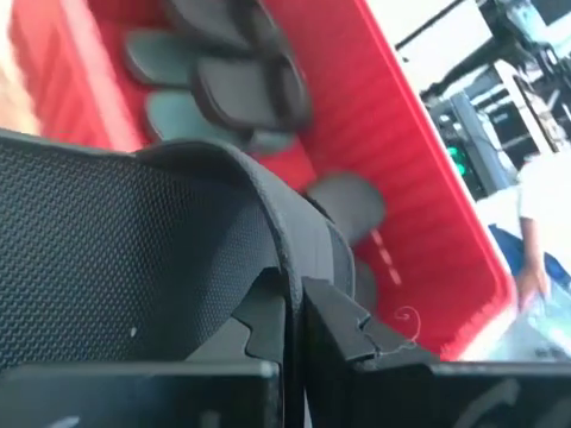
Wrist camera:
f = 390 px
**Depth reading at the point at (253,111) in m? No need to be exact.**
0.48

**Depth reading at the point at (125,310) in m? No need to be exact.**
0.11

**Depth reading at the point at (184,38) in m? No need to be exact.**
0.55

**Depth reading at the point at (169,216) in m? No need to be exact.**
0.12

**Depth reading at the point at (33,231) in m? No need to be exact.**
0.09

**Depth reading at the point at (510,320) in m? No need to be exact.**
0.47

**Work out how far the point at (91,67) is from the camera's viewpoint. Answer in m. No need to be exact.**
0.24

